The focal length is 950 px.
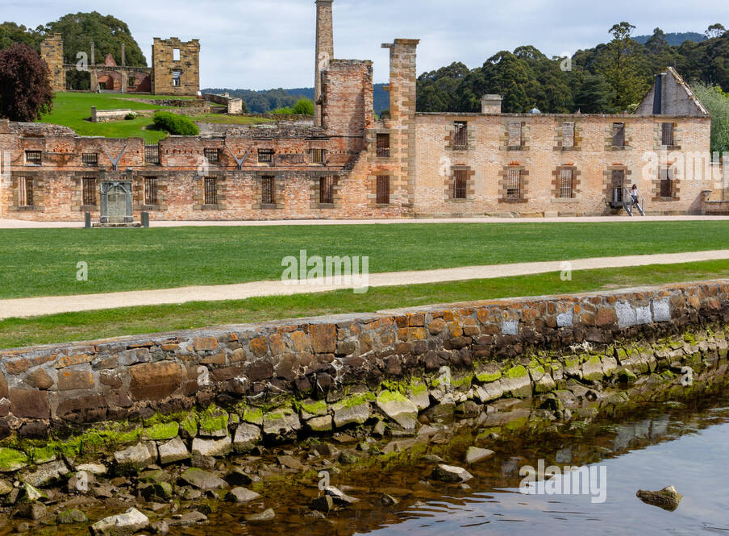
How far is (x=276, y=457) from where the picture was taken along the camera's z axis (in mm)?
10348

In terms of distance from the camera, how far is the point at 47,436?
9.30 m

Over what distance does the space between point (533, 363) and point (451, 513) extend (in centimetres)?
575

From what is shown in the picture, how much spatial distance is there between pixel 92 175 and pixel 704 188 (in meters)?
33.7

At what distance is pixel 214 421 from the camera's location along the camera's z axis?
34.2 feet

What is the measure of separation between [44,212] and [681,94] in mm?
38656

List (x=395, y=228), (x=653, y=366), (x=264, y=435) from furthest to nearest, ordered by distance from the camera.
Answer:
(x=395, y=228)
(x=653, y=366)
(x=264, y=435)

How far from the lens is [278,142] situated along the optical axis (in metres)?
50.9

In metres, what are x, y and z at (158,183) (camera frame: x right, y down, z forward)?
(-9.90, -4.07, 45.41)

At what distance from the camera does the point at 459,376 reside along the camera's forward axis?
13318mm

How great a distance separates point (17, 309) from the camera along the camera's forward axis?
12.4 metres

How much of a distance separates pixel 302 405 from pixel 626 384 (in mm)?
6102

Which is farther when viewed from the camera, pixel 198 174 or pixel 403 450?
pixel 198 174

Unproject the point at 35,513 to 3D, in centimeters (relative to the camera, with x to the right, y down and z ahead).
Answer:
(-297, 221, 836)

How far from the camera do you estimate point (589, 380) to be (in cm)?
1473

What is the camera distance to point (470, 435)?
38.5 ft

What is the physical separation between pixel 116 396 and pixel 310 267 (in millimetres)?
9022

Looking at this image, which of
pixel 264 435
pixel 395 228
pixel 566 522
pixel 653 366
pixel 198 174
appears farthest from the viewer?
pixel 198 174

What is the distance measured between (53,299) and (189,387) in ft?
13.3

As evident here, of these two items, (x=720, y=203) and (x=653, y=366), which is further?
(x=720, y=203)

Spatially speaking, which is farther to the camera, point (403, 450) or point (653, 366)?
point (653, 366)

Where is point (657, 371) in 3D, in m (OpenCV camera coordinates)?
(4.85, 1.73, 15.88)

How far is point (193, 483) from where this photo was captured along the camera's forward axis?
922 centimetres
